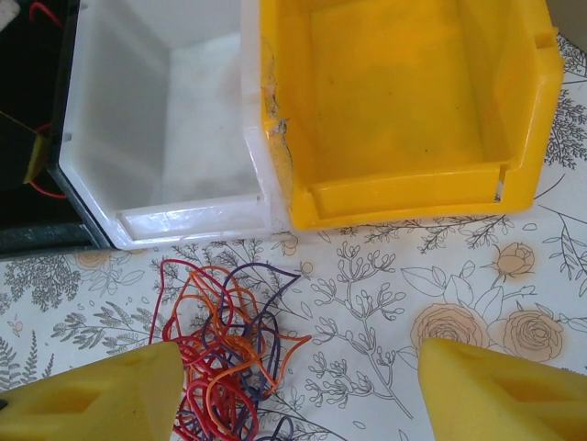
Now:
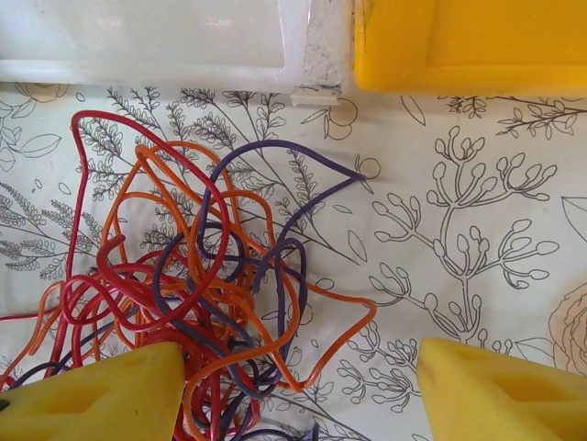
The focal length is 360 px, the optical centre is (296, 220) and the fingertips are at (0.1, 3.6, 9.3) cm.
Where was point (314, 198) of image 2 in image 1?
[281, 287]
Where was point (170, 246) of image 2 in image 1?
[206, 322]
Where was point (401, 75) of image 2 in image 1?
[311, 224]
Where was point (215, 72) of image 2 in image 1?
[226, 232]
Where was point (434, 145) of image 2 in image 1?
[336, 252]
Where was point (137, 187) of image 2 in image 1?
[186, 294]
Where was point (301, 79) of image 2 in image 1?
[272, 231]
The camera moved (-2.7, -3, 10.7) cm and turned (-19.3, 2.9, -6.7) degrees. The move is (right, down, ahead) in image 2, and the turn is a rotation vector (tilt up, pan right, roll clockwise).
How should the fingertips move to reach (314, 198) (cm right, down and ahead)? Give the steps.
Match in image 1: (281, 287)
Lens distortion: small
With the camera's turn undone = (281, 287) rotated by (19.3, -2.9, 6.7) degrees = (262, 162)
Disparity in x = 262 − 314 = -52 px
Pixels from centre = 262 − 296 = -34 px
Depth = (focal length × move right − pixels from centre × move ahead) / disparity = (360 × (-2.7) − (-34) × 10.7) / (-52) = (-972 − (-363.8)) / (-52) = -608.2 / (-52) = 11.7 cm
Right of the camera = (x − centre x) × depth / focal length = (314 − 296) × 11.7 / 360 = 0.6 cm
Down from the camera = (y − centre y) × depth / focal length = (198 − 220) × 11.7 / 360 = -0.7 cm
From the fingertips = (right, down, depth) − fingertips = (0.6, -0.7, 11.7) − (0.1, 3.6, 9.3) = (0.5, -4.3, 2.4) cm
If I closed now, would that point be between the fingertips? no
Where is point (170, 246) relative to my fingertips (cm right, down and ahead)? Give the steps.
Match in image 1: (206, 322)
Lens distortion: small
With the camera's turn undone = (206, 322) rotated by (19.3, -2.9, 6.7) degrees = (185, 187)
Disparity in y = 187 − 246 = -59 px
Pixels from centre = 187 − 220 = -33 px
Depth = (focal length × move down − pixels from centre × move ahead) / disparity = (360 × (-3) − (-33) × 10.7) / (-59) = (-1080 − (-353.1)) / (-59) = -726.9 / (-59) = 12.3 cm
Right of the camera = (x − centre x) × depth / focal length = (170 − 296) × 12.3 / 360 = -4.3 cm
Down from the camera = (y − centre y) × depth / focal length = (246 − 220) × 12.3 / 360 = 0.9 cm
From the fingertips = (right, down, depth) − fingertips = (-4.3, 0.9, 12.3) − (0.1, 3.6, 9.3) = (-4.4, -2.7, 3.0) cm
If I closed now, would that point be between the fingertips? no
